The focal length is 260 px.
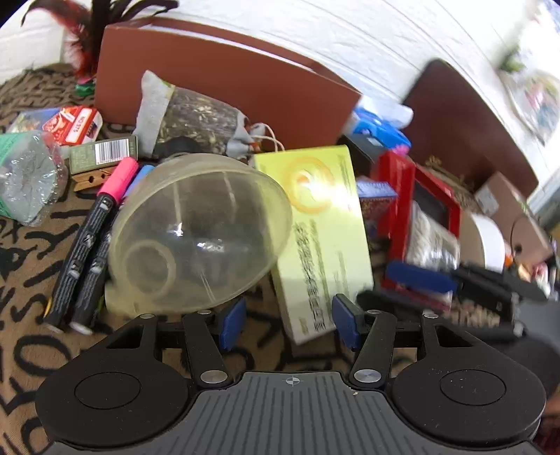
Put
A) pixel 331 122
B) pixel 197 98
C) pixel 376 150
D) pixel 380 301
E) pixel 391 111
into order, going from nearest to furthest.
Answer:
pixel 380 301 < pixel 197 98 < pixel 331 122 < pixel 376 150 < pixel 391 111

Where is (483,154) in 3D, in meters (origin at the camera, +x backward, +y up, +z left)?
(-0.566, 0.236, -0.548)

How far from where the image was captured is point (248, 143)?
24.0cm

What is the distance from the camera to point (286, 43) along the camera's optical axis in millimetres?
334

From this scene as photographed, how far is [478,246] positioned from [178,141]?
0.322 metres

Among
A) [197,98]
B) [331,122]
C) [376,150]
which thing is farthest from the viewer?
[376,150]

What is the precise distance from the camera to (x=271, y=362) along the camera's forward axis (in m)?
0.151

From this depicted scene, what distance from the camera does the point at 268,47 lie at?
33.1 centimetres

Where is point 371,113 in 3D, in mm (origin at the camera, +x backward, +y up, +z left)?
(-404, 217, -140)

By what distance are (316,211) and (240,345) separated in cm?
9.5

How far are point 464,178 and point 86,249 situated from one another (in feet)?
2.727

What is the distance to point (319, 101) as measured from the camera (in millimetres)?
248

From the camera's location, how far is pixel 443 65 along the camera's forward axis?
1.204ft

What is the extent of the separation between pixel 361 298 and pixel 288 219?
7.4 centimetres

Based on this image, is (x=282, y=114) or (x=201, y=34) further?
(x=201, y=34)

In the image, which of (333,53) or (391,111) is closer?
(333,53)

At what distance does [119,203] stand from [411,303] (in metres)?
0.199

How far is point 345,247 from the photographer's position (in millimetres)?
164

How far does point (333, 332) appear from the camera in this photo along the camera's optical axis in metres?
0.182

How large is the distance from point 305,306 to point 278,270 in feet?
0.089

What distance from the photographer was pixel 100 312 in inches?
4.63

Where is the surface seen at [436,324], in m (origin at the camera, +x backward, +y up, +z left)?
(-0.083, -0.032, -0.055)

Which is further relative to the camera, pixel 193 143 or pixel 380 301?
pixel 193 143
